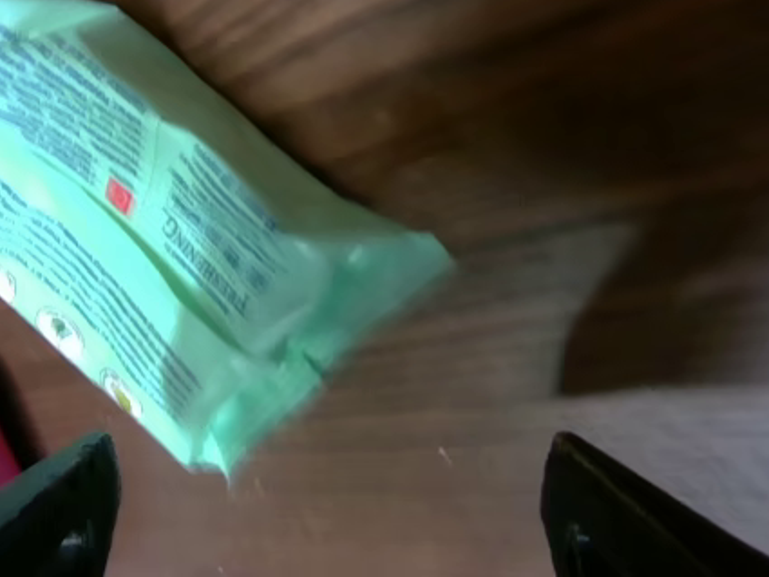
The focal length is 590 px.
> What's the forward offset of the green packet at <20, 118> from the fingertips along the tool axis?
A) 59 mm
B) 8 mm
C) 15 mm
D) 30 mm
D
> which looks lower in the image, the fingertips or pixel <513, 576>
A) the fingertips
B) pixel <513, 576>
B
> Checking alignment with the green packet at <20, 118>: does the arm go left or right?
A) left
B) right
A
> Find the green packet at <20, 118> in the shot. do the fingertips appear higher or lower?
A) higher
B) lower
B
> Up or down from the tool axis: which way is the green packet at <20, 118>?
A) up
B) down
A
